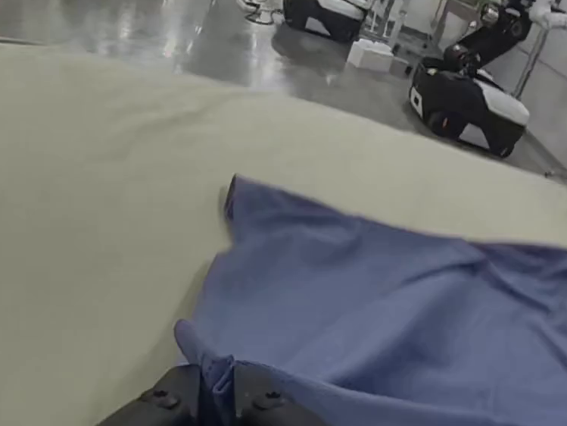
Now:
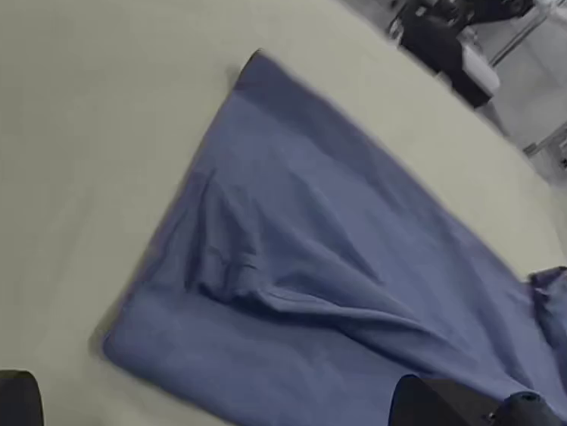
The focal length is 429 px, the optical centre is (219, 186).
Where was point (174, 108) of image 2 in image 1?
[175, 260]
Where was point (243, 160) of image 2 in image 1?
[234, 288]
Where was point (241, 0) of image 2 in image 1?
[228, 144]
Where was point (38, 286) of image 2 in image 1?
[84, 405]
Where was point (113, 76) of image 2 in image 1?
[124, 247]
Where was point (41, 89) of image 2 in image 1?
[71, 270]
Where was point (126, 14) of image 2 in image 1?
[129, 191]
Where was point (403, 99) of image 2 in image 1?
[400, 180]
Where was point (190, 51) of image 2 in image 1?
[185, 207]
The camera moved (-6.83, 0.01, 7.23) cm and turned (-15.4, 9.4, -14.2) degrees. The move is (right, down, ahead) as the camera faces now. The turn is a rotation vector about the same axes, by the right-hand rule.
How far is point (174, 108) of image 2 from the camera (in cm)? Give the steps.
In image 1: (175, 260)
Lens distortion: small
With the camera's turn undone = (175, 260) rotated by (15.4, -9.4, 14.2) degrees = (100, 123)
Shift in x = 100 - 174 = -74 px
Pixels from centre = 100 - 219 = -119 px
Depth = (focal length * move right - pixels from centre * move ahead) / shift = (429 * (-6.83) - (-119) * 7.23) / (-74) = (-2930.07 - (-860.37)) / (-74) = -2069.7 / (-74) = 28.0 cm
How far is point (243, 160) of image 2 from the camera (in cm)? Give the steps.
In image 1: (234, 288)
Lens distortion: small
With the camera's turn undone = (234, 288) rotated by (15.4, -9.4, 14.2) degrees = (153, 164)
Shift in x = 153 - 243 = -90 px
Pixels from centre = 153 - 219 = -66 px
Depth = (focal length * move right - pixels from centre * move ahead) / shift = (429 * (-6.83) - (-66) * 7.23) / (-90) = (-2930.07 - (-477.18)) / (-90) = -2452.89 / (-90) = 27.3 cm
